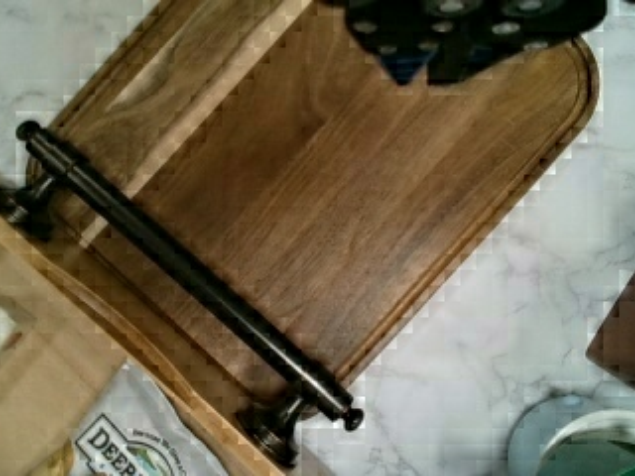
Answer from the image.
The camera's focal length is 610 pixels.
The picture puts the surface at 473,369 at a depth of 47.7 cm.
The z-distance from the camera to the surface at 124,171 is 48.0 cm.
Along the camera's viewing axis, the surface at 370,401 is 47.8 cm out.
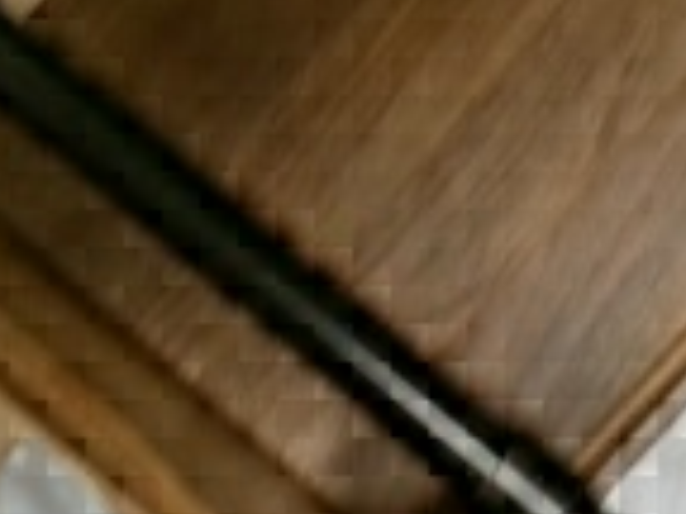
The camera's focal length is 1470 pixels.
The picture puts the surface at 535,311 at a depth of 42.7 cm.
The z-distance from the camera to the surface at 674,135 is 42.2 cm.
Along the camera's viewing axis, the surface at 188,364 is 43.9 cm out.
